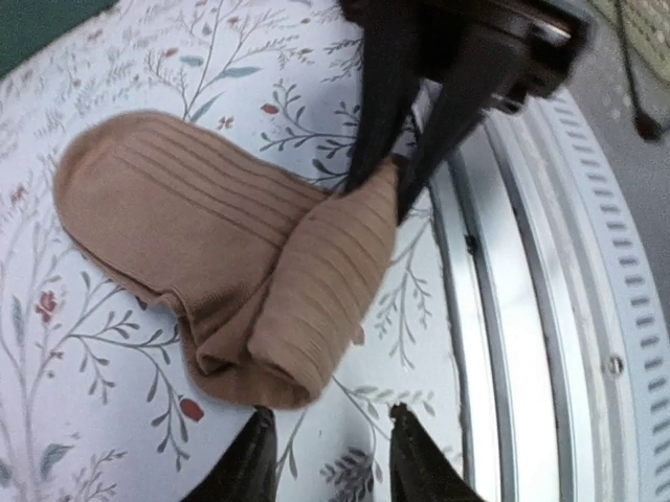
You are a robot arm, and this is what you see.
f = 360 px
- how far the spot at <611, 159> from the spot at <583, 188>
a) 26 mm
b) 47 mm
- b
- how far the spot at <203, 229> from the spot at <125, 310>
a) 50 mm
b) 5 mm
c) 11 mm
d) 24 mm
- a
- how far the spot at <272, 326> from the spot at <455, 443>
a) 177 mm
b) 259 mm
c) 83 mm
d) 121 mm
- c
- Please report the distance between the lens and the spot at <263, 404>.
a) 111 mm
b) 226 mm
- a
- Is the gap between the camera and the spot at <583, 188> smaller than 310 mm?
a) No
b) Yes
- b
- What's the z-distance of the spot at <203, 229> from the camera?
a) 236 mm
b) 395 mm
c) 141 mm
d) 85 mm
- c
